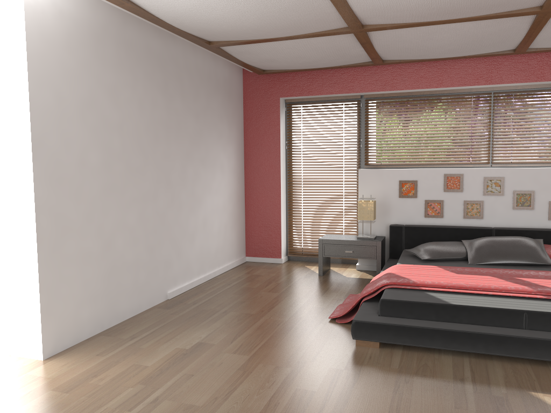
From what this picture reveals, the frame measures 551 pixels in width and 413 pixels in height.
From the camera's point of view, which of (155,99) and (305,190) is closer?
(155,99)

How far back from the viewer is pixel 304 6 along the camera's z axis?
10.8 feet

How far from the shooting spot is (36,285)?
308 centimetres

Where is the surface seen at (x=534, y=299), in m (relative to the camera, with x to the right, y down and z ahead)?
(1.79, 0.64, 3.29)

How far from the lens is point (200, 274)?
5.13 meters

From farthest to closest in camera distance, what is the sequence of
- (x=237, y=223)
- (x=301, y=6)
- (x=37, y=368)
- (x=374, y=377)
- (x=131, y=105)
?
(x=237, y=223)
(x=131, y=105)
(x=301, y=6)
(x=37, y=368)
(x=374, y=377)

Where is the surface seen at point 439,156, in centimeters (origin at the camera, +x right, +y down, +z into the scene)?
(192, -59, 559)

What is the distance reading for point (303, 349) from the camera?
3.26 m

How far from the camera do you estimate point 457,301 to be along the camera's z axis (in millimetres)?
3260

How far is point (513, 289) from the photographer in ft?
11.2

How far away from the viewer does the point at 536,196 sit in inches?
198

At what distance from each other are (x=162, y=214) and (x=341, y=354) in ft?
7.02

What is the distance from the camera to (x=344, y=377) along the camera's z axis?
9.23 ft

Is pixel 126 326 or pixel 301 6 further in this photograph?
pixel 126 326

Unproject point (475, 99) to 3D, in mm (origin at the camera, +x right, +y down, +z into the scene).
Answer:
(2283, -1226, 5450)

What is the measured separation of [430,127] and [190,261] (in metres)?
3.15

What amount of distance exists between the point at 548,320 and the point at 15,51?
374cm

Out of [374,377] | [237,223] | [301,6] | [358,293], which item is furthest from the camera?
[237,223]

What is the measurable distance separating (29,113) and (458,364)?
10.2 ft

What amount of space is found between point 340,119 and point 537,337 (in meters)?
3.63

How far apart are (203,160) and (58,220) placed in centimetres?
213

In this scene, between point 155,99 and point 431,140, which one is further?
point 431,140

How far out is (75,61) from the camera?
3.34 metres
